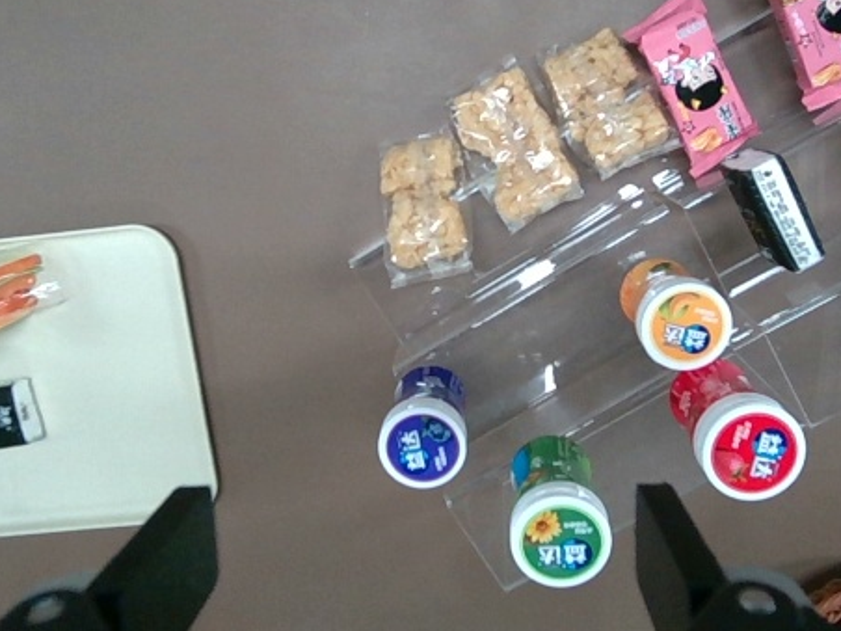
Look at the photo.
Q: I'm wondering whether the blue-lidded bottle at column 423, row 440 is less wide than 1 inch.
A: No.
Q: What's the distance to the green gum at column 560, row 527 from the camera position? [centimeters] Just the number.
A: 38.7
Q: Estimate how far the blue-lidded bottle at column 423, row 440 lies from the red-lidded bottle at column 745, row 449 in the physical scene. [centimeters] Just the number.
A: 18.7
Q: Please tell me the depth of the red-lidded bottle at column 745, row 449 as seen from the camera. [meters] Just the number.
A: 0.374
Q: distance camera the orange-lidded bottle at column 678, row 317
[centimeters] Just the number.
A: 42.9
